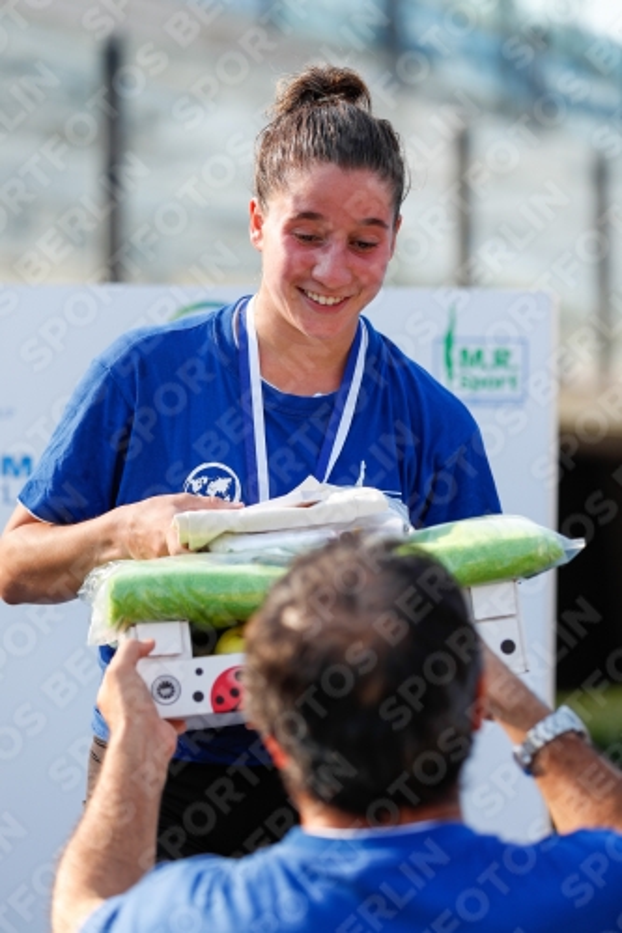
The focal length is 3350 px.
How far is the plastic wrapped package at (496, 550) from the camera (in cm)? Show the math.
Opposite edges: (408, 536), (585, 544)
Physical size ≈ 16.0 cm
Size in pixels = √((585 - 408)² + (544 - 536)²) = 177 px
Depth = focal length × physical size / size in pixels = 3350 × 16.0 / 177 = 302.8 cm
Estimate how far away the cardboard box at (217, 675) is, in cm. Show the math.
Opposite edges: (141, 676), (521, 633)
Physical size ≈ 33.9 cm
Size in pixels = √((521 - 141)² + (676 - 633)²) = 382 px
Depth = focal length × physical size / size in pixels = 3350 × 33.9 / 382 = 297.3 cm
